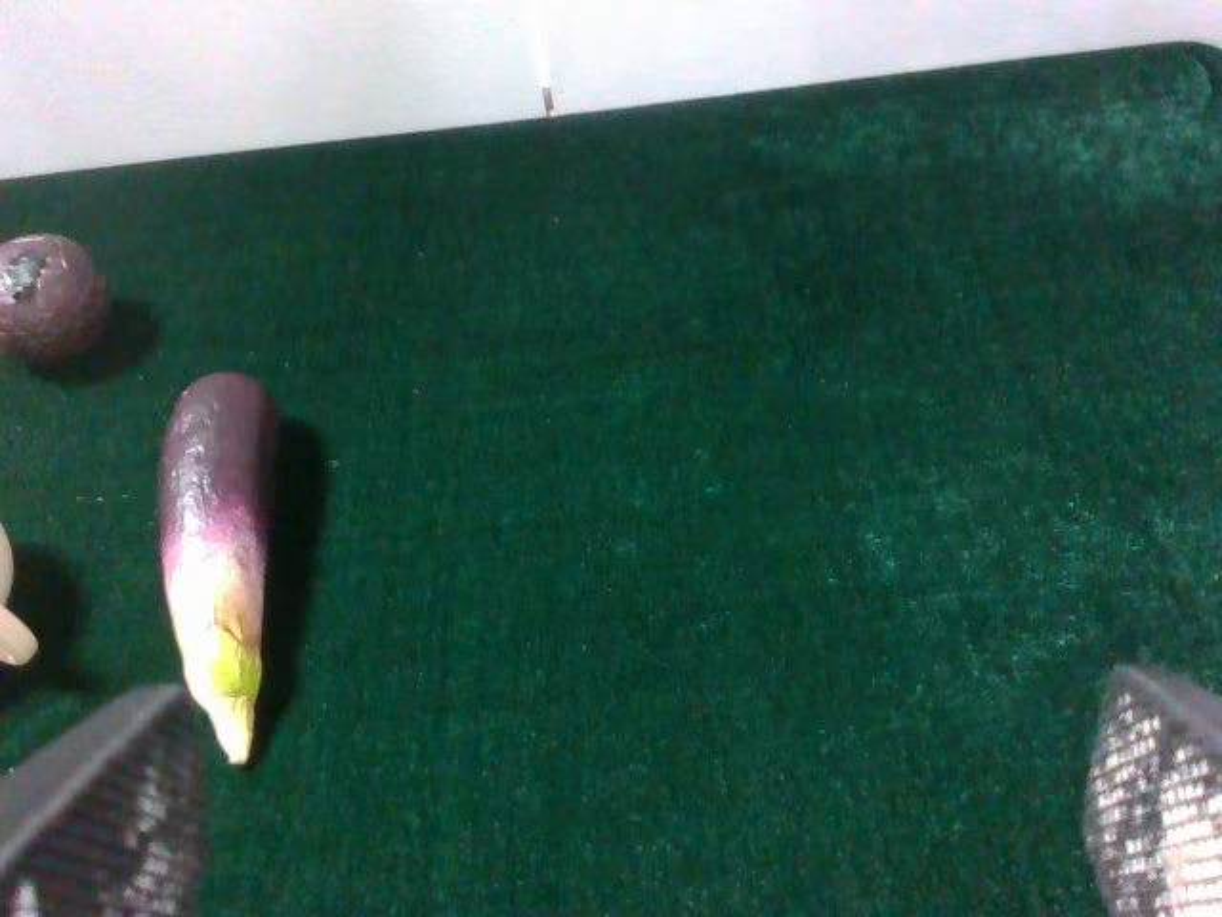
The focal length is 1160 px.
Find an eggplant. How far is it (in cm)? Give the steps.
Position in the image: (216, 554)
Endpoints: (161, 565), (267, 570)
Apparent size = √((267 - 161)² + (570 - 565)²) = 106 px
Real size ≈ 3.9 cm
Depth = focal length × real size / apparent size = 1160 × 3.9 / 106 = 42.7 cm
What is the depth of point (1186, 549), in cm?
44.4
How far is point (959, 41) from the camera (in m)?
0.655
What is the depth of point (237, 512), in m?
0.455
